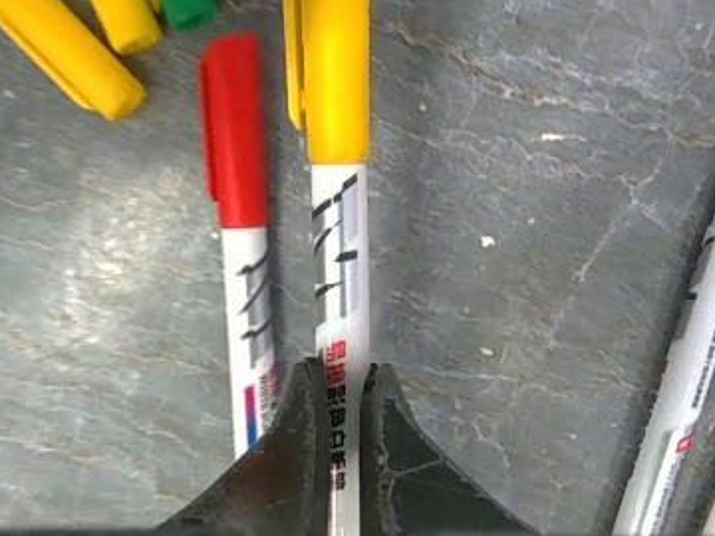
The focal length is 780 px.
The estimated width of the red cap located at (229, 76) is 0.013 m.
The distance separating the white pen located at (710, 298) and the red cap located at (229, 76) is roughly 0.115 m.
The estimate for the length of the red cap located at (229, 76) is 0.041 m.
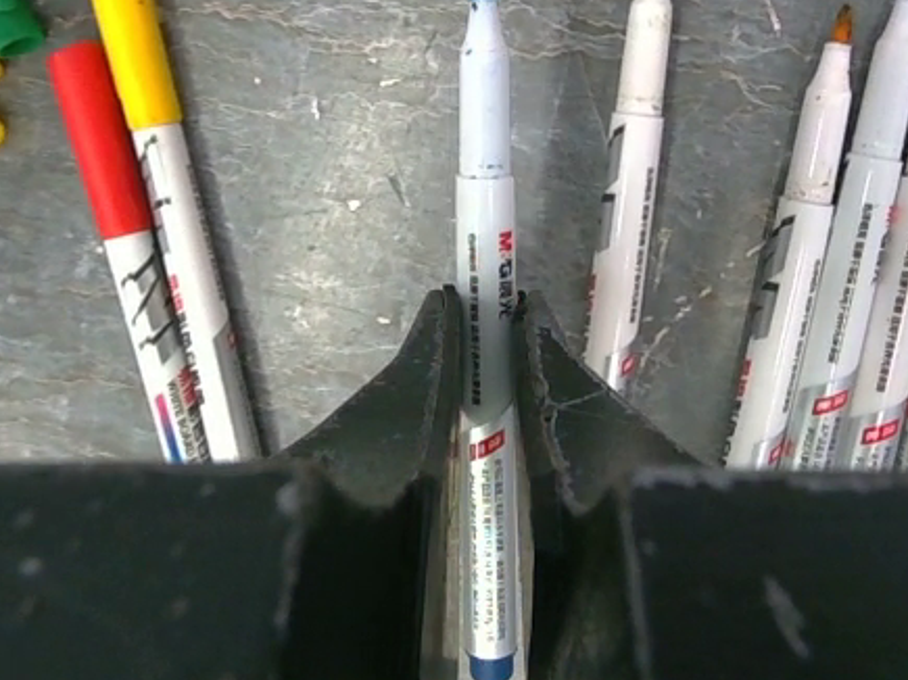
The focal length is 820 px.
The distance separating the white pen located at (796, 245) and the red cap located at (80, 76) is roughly 0.149 m.
